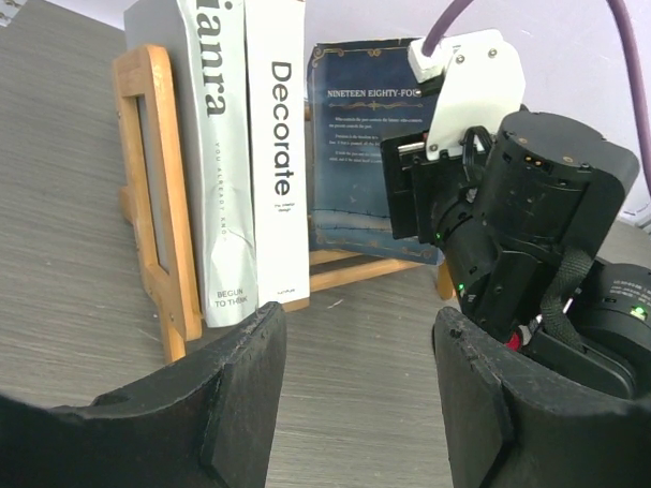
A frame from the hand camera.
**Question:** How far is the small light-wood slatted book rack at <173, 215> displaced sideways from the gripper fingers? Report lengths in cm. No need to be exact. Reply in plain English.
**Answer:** For the small light-wood slatted book rack at <173, 215>: 12 centimetres left.

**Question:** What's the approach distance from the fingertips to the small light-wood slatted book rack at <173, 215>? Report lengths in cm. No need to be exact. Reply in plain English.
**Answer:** Around 13 centimetres to go.

